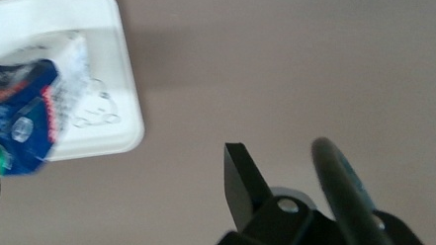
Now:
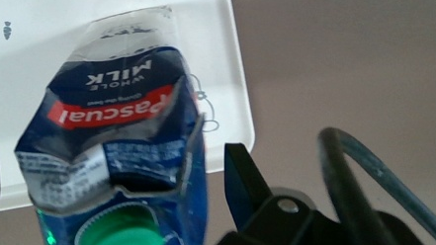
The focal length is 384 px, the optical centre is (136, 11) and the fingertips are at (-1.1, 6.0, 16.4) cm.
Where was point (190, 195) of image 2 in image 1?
[30, 142]
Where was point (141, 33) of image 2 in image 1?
[42, 49]
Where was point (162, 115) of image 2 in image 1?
[9, 95]
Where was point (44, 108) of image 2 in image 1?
out of view
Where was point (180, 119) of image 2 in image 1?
[16, 98]
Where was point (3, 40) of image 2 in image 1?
out of view
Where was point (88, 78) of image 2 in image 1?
out of view
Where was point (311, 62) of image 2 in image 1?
[185, 77]
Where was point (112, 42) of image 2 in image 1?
[21, 54]
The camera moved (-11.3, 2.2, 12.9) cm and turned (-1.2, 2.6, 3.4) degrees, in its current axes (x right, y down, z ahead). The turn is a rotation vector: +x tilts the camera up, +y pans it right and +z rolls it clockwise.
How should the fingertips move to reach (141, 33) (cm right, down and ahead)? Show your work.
Match in image 1: (42, 49)
Lens distortion: small
Corrected for the turn = (42, 49) rotated by (1.2, -2.6, -3.4) degrees = (26, 47)
Disparity in x = 26 - 141 = -115 px
Pixels from centre = 26 - 136 = -110 px
Depth = (focal length · move right - pixels from centre · move ahead) / disparity = (384 · (-11.3) - (-110) · 12.9) / (-115) = (-4339.2 - (-1419)) / (-115) = -2920.2 / (-115) = 25.4 cm
Right of the camera = (x - centre x) · depth / focal length = (141 - 136) · 25.4 / 384 = 0.3 cm
Down from the camera = (y - centre y) · depth / focal length = (33 - 11) · 25.4 / 384 = 1.5 cm
From the fingertips = (right, down, depth) - fingertips = (0.3, 1.5, 25.4) - (-1.1, 6.0, 16.4) = (1.4, -4.5, 9.0) cm
Is that point where the fingertips would close? no
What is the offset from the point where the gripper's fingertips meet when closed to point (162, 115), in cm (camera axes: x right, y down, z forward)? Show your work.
Match in image 1: (9, 95)
Lens distortion: small
Corrected for the turn = (9, 95) rotated by (1.2, -2.6, -3.4) degrees = (-5, 96)
Disparity in x = -5 - 162 = -167 px
Pixels from centre = -5 - 136 = -141 px
Depth = (focal length · move right - pixels from centre · move ahead) / disparity = (384 · (-11.3) - (-141) · 12.9) / (-167) = (-4339.2 - (-1818.9)) / (-167) = -2520.3 / (-167) = 15.1 cm
Right of the camera = (x - centre x) · depth / focal length = (162 - 136) · 15.1 / 384 = 1.0 cm
Down from the camera = (y - centre y) · depth / focal length = (115 - 11) · 15.1 / 384 = 4.1 cm
From the fingertips = (right, down, depth) - fingertips = (1.0, 4.1, 15.1) - (-1.1, 6.0, 16.4) = (2.1, -1.9, -1.3) cm
Is that point where the fingertips would close? no
